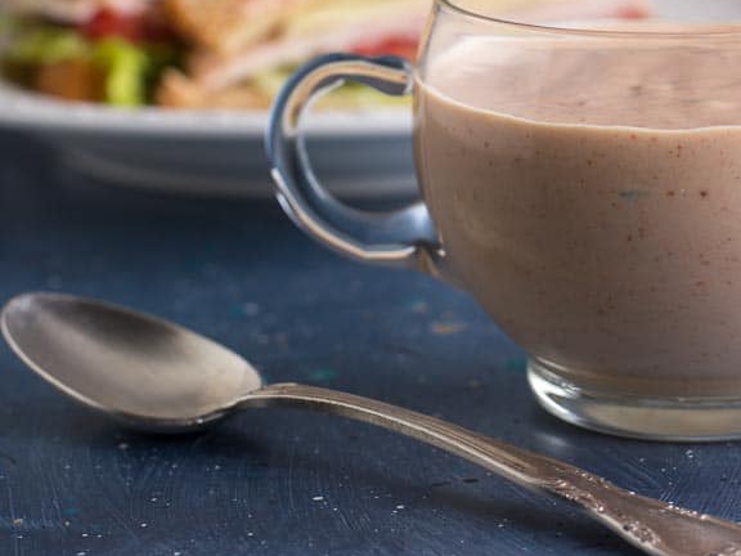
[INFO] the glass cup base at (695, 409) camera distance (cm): 39.7
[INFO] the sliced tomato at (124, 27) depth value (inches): 25.0
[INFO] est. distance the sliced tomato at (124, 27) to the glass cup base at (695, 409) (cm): 29.0
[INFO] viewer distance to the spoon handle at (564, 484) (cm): 36.9
